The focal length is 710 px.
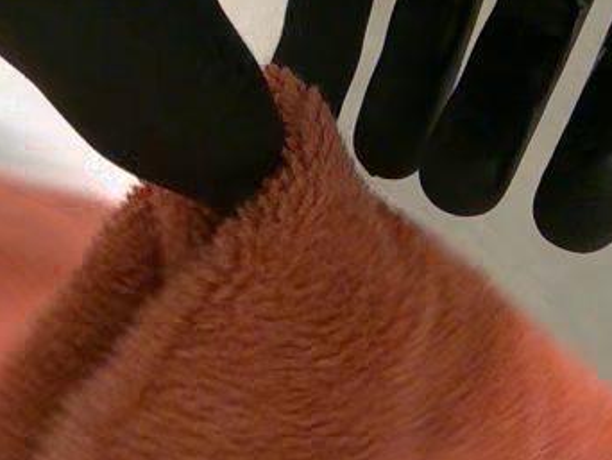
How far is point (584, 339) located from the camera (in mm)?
618

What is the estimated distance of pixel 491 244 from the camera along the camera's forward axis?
0.695 meters

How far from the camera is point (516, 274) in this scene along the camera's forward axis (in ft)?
2.205

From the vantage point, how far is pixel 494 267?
0.690 m

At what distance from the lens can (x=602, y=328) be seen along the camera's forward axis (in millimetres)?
607

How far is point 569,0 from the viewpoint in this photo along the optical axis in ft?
0.417

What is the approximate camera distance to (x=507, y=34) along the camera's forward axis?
0.130 m

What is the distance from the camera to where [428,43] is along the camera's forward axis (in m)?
0.141
